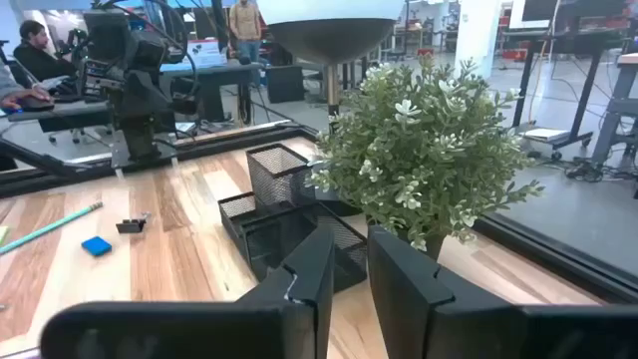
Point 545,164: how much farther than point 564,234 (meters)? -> 0.88m
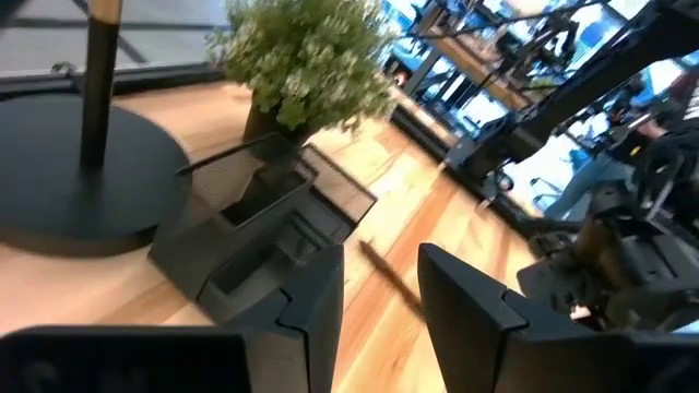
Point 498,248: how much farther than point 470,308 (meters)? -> 0.53m
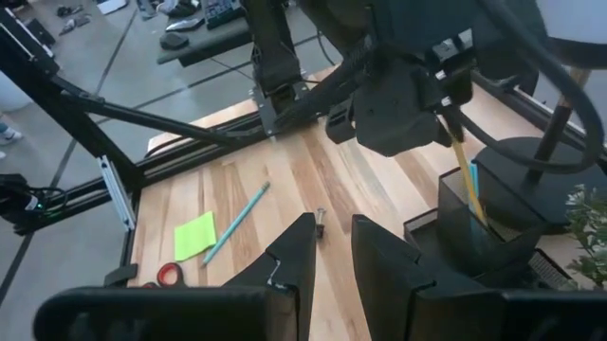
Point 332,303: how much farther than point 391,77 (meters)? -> 0.18m
